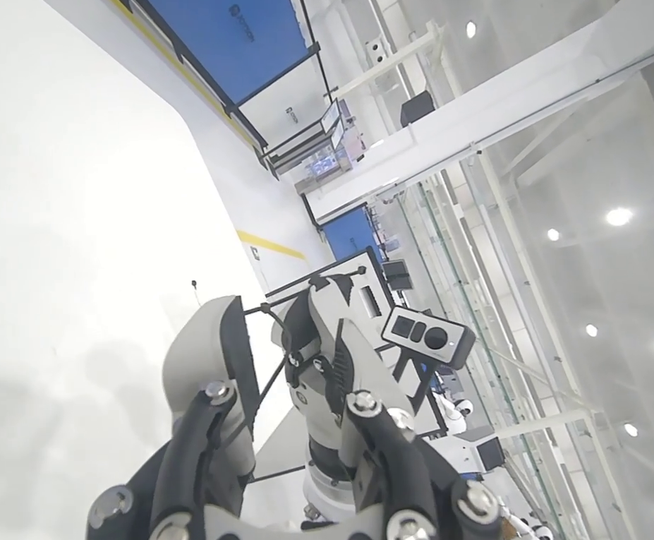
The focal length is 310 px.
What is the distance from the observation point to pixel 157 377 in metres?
0.266

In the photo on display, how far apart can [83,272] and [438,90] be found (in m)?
4.743

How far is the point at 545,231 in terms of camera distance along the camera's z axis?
12.601 ft

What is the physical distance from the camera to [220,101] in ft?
8.487

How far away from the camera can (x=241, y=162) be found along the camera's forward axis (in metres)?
2.443

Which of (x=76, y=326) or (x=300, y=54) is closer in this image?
(x=76, y=326)

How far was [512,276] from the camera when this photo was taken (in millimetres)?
4070

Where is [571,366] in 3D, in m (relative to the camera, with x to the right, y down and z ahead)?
(2.822, 1.177, 3.902)

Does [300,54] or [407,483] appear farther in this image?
[300,54]

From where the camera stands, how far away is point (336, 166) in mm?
3476

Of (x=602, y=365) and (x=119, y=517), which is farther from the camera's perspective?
(x=602, y=365)

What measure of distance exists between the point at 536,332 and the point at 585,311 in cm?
53.2

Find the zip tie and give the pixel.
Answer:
[272,303]

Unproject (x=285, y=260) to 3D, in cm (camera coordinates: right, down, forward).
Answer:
(-32.9, -5.2, 238.5)

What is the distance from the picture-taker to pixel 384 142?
11.010 ft

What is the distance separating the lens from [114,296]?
0.263 metres

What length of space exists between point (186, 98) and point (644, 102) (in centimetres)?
335.8

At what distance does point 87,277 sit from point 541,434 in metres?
5.197
